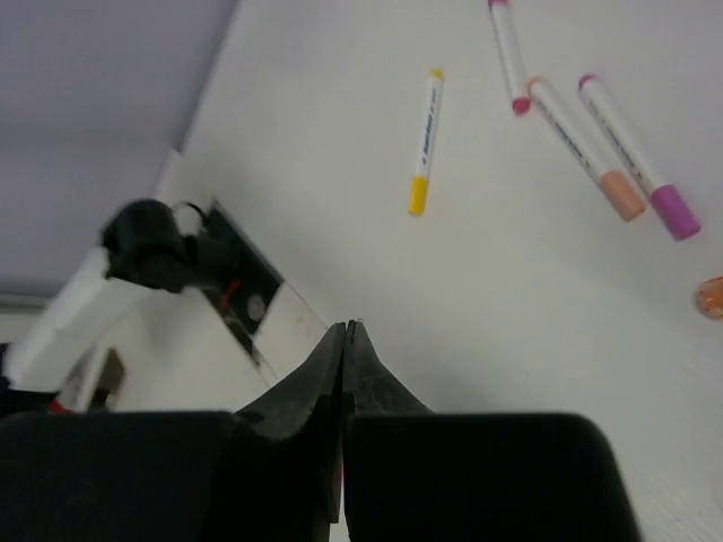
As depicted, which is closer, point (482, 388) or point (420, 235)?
point (482, 388)

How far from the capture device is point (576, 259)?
27.7cm

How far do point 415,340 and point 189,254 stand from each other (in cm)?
27.0

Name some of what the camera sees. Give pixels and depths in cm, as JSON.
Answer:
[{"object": "purple-capped", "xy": [638, 158], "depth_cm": 25.8}]

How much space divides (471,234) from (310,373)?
0.252 metres

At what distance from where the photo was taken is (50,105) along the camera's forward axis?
595 mm

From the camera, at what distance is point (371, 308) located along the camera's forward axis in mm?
386

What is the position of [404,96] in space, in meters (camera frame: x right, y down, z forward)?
(0.036, -0.155, 0.388)

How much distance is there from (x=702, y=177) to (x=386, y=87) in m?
0.260

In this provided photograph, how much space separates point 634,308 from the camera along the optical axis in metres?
0.253

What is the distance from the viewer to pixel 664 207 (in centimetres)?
24.5

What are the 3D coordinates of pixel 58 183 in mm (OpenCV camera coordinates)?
(-453, -135, 654)

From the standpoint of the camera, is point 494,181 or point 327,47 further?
point 327,47

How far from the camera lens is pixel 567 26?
0.973 ft

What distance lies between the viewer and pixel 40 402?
0.513 m

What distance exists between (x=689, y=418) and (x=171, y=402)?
1.947ft

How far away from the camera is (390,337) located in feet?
1.209

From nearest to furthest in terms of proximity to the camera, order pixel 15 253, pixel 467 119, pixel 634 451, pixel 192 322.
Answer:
pixel 634 451 → pixel 467 119 → pixel 192 322 → pixel 15 253
